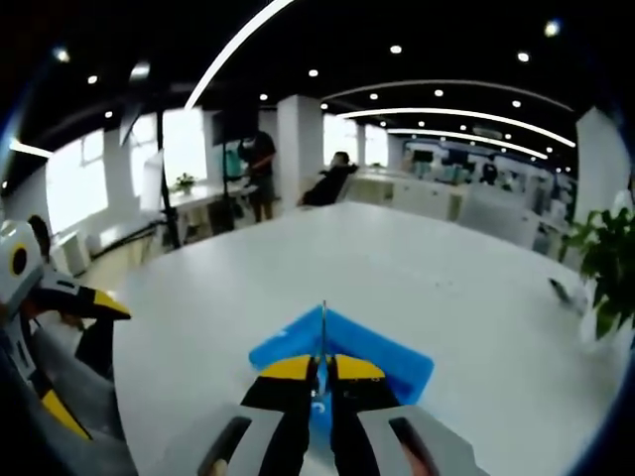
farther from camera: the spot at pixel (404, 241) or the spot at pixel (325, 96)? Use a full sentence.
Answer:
Out of the spot at pixel (404, 241) and the spot at pixel (325, 96), the one further from the camera is the spot at pixel (325, 96).
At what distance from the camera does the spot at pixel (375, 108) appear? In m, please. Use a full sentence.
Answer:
The scene depth at the spot at pixel (375, 108) is 4.20 m.
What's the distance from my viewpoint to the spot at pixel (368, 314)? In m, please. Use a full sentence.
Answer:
The camera sees the spot at pixel (368, 314) at a depth of 0.33 m.
